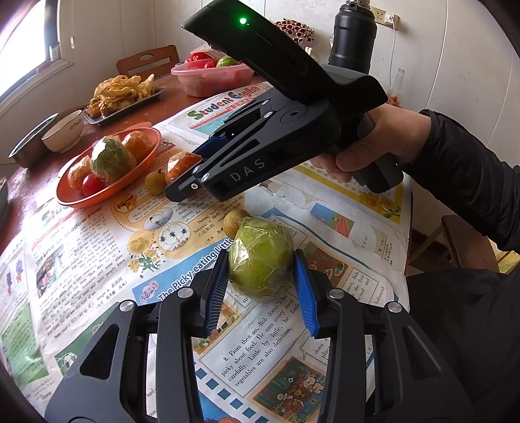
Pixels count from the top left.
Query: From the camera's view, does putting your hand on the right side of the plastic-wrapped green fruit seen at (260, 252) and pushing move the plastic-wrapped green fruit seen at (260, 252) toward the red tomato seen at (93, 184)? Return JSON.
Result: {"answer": "yes"}
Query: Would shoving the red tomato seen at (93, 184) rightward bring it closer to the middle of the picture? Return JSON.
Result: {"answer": "yes"}
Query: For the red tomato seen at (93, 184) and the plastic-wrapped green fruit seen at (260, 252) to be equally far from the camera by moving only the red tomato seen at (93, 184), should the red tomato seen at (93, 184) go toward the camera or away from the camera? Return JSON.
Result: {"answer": "toward the camera"}
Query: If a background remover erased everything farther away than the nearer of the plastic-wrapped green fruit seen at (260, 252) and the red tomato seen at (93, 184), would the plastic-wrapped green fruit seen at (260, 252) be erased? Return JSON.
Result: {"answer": "no"}
